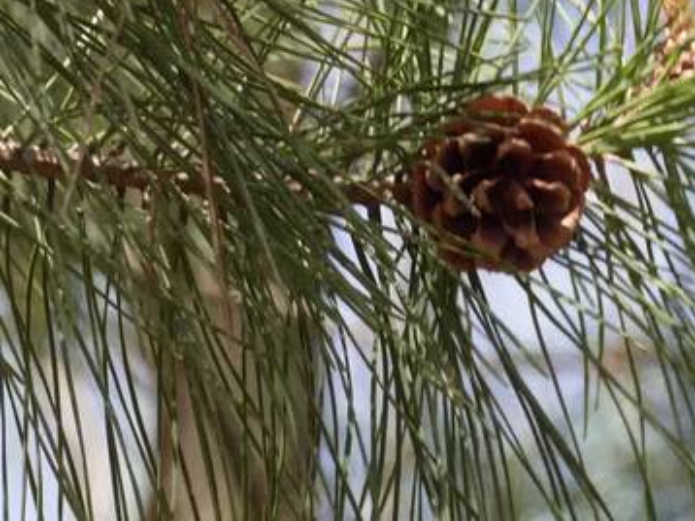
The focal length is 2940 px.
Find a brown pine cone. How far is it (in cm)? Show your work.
Position in the image: (501, 185)
Endpoints: (447, 261), (554, 113)
Apparent size = sqrt((554 - 447)^2 + (261 - 113)^2) = 183 px
Physical size: about 6.8 cm
Distance from the camera = focal length * physical size / apparent size = 2940 * 6.8 / 183 = 109.2 cm
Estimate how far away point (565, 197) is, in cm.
109.6
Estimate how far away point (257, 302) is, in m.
1.091
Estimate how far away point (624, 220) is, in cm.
116.1
